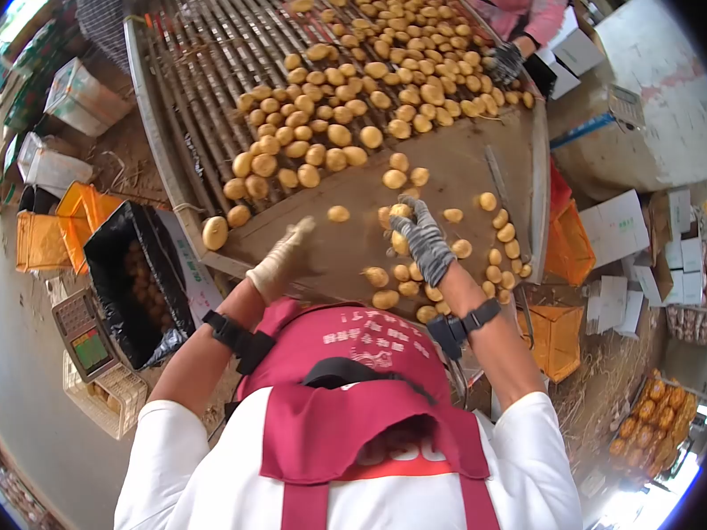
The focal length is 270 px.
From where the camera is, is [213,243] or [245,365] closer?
[245,365]

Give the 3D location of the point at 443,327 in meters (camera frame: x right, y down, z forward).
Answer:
(0.127, 0.088, 0.359)

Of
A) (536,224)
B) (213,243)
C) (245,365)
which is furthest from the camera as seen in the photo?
(536,224)

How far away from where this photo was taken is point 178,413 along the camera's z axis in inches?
8.40

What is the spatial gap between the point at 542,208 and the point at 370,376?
61.3cm

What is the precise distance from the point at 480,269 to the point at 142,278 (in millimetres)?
952

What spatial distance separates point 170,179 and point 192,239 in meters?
0.127

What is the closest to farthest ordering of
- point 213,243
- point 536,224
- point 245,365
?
point 245,365, point 213,243, point 536,224

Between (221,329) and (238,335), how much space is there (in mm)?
24

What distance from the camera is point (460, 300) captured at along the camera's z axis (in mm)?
356

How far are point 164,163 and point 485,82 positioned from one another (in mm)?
779

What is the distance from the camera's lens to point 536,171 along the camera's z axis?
583 millimetres

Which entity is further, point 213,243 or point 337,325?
point 213,243

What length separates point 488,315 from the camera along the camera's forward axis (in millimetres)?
337

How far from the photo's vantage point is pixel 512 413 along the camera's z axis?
10.27 inches

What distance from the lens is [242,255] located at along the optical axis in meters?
0.482

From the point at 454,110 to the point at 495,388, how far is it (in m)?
0.567

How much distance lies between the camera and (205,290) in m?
0.727

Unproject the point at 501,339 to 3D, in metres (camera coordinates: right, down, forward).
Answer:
(0.201, 0.100, 0.317)

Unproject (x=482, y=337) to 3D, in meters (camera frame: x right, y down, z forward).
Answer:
(0.179, 0.100, 0.337)

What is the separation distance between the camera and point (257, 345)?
1.135 feet

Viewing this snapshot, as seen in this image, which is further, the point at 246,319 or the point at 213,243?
the point at 213,243

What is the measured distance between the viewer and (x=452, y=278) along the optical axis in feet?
1.187
